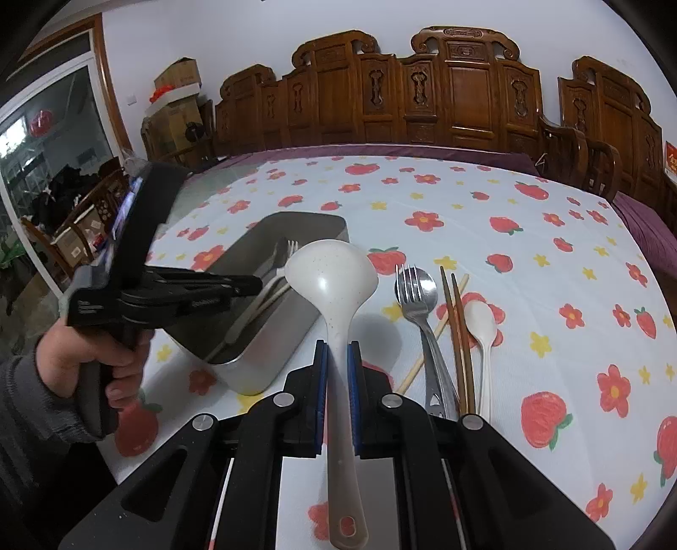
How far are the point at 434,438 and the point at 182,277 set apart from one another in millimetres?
225

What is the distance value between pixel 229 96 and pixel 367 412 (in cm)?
210.6

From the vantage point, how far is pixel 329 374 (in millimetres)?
113

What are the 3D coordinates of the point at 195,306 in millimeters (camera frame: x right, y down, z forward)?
(-92, 14, 152)

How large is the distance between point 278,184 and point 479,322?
0.54 metres

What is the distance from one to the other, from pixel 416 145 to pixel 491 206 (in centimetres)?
88.6

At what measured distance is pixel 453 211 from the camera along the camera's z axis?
36.7cm

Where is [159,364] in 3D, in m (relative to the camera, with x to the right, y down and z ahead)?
(-0.206, 0.091, 0.241)

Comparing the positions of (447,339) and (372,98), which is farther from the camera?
(372,98)

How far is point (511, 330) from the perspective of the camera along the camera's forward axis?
0.664 ft

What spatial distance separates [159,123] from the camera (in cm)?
135.3

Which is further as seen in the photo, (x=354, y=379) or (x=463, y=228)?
(x=463, y=228)

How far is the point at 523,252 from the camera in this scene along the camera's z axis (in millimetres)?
273

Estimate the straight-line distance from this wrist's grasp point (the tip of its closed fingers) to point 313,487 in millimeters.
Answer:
107

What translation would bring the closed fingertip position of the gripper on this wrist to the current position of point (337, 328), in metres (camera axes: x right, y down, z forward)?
(-0.001, -0.016, -0.004)

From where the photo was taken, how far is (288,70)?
116.8 centimetres

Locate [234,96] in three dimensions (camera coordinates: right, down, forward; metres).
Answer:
(-0.736, -1.359, 1.400)

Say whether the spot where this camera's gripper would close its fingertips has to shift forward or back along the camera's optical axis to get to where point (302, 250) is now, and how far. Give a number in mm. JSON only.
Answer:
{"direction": "forward", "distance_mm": 29}

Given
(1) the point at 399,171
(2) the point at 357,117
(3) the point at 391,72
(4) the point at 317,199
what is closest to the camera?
(4) the point at 317,199

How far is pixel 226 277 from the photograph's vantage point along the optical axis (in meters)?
0.22

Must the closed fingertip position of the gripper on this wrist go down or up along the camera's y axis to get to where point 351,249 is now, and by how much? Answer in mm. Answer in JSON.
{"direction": "up", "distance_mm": 58}

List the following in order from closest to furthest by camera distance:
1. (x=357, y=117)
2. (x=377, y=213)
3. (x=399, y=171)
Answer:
(x=377, y=213) < (x=399, y=171) < (x=357, y=117)

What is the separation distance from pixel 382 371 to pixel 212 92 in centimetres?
231.3

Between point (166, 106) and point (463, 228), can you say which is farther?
point (166, 106)

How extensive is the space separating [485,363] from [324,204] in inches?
14.36

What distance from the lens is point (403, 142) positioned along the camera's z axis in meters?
1.12

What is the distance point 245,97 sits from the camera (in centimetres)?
137.7
